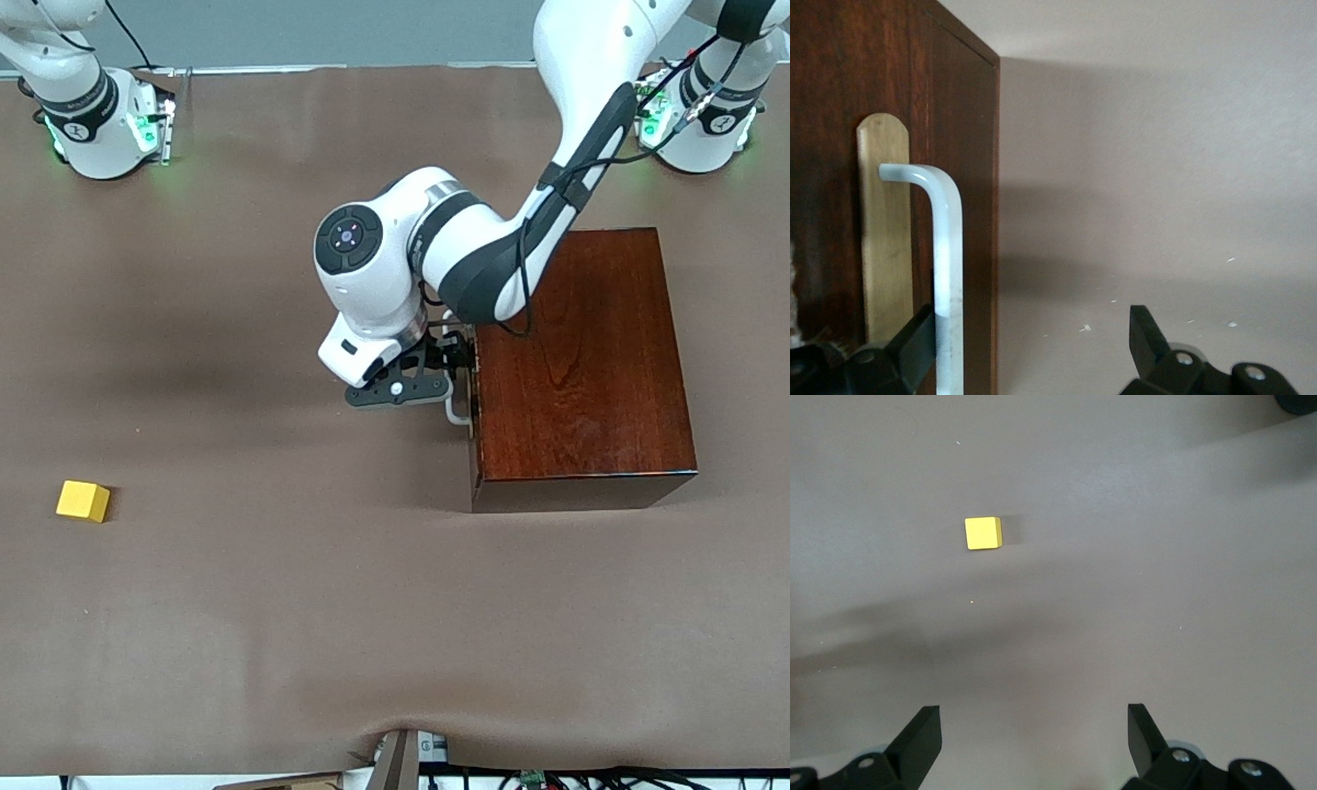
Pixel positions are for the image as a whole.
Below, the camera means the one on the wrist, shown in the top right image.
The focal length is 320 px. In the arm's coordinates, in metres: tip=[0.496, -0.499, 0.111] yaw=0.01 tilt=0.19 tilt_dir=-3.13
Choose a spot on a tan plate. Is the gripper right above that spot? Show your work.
Tan plate: pixel (885, 239)
Going straight down, the gripper lands at: (1070, 259)
Gap right in the picture ≈ -0.059 m
Gap up in the picture ≈ 0.049 m
Picture right, in the arm's axes = (cos(yaw), sin(yaw)) = (cos(0.01), sin(0.01)) = (1.000, 0.010)
Picture up, in the arm's axes = (-sin(yaw), cos(yaw)) = (-0.010, 1.000)
Move = gap right · picture right + gap up · picture up = -0.059 · (1.000, 0.010) + 0.049 · (-0.010, 1.000) = (-0.059, 0.048) m
Target = tip + move = (0.496, -0.499) + (-0.059, 0.048) = (0.437, -0.451) m
Distance to move = √((-0.059)² + 0.048²) = 0.076 m
Lined up (within 0.02 m)? 0.076 ≥ 0.02, so no
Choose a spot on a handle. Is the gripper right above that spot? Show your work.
Handle: pixel (947, 264)
Going straight down, the gripper lands at: (1070, 259)
Gap right in the picture ≈ -0.024 m
Gap up in the picture ≈ 0.041 m
Picture right, in the arm's axes = (cos(yaw), sin(yaw)) = (cos(0.01), sin(0.01)) = (1.000, 0.010)
Picture up, in the arm's axes = (-sin(yaw), cos(yaw)) = (-0.010, 1.000)
Move = gap right · picture right + gap up · picture up = -0.024 · (1.000, 0.010) + 0.041 · (-0.010, 1.000) = (-0.024, 0.041) m
Target = tip + move = (0.496, -0.499) + (-0.024, 0.041) = (0.472, -0.458) m
Distance to move = √((-0.024)² + 0.041²) = 0.048 m
Lined up (within 0.02 m)? 0.048 ≥ 0.02, so no
